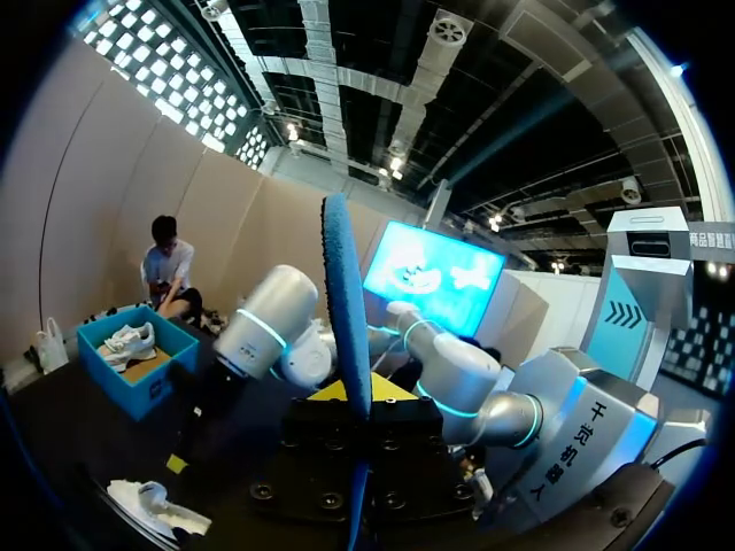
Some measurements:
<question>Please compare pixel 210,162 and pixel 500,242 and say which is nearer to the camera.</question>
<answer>Pixel 210,162</answer>
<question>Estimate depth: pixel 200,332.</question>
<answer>0.96 metres</answer>
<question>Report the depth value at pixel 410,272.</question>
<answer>1.92 metres</answer>
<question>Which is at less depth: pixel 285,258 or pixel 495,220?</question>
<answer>Pixel 285,258</answer>
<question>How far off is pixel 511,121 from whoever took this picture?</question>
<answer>2.89 metres</answer>
